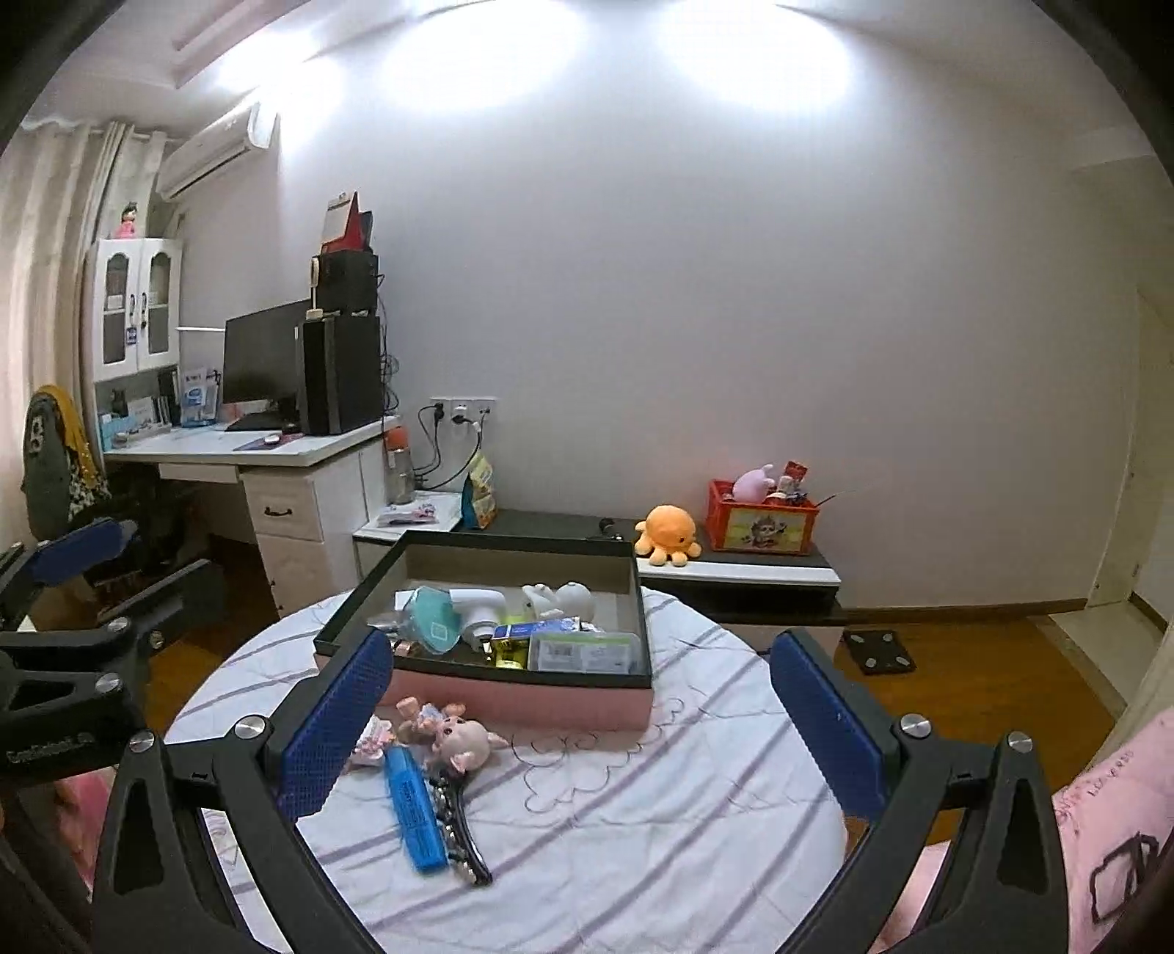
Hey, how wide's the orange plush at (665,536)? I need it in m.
0.166 m.

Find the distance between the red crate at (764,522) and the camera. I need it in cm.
128.1 cm.

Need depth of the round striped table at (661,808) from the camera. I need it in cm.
25.3 cm.

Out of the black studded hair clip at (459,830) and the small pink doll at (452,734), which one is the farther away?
The small pink doll.

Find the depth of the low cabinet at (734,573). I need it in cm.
119.6 cm.

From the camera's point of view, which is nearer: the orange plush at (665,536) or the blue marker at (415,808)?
The blue marker.

